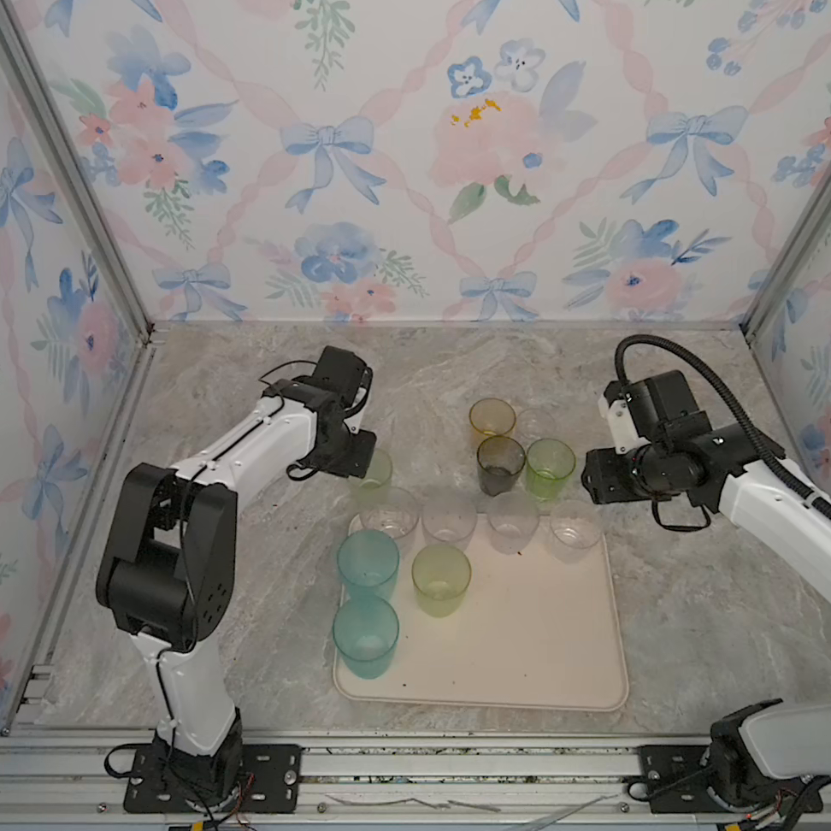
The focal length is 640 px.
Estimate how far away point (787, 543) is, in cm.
52.9
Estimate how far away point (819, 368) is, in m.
1.096
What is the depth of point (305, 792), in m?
0.755
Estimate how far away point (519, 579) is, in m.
0.936
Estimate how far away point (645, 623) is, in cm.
88.0
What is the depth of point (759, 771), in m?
0.639
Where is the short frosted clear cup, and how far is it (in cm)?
(513, 521), 97.1 cm
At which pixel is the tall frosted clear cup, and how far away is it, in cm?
(450, 515), 93.6 cm
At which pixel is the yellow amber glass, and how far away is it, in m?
(492, 416), 1.025 m
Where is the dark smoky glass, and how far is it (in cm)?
(501, 458), 100.8 cm
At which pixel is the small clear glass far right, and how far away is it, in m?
(574, 527), 0.947 m
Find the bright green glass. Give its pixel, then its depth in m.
(545, 463), 1.044 m
